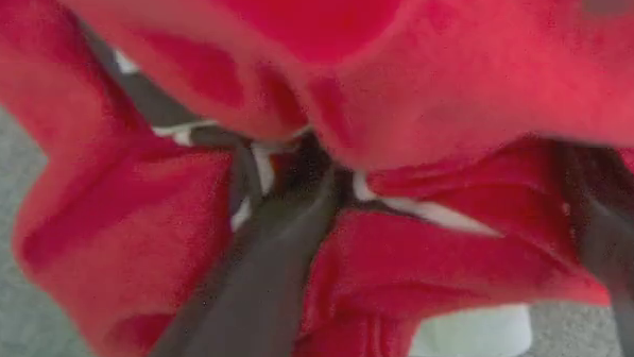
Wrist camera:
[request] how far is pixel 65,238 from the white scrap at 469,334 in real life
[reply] 0.067 m
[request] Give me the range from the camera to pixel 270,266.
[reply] 0.078 m
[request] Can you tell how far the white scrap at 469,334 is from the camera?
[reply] 0.096 m
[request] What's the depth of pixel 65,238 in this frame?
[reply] 0.084 m
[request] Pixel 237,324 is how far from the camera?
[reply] 0.072 m
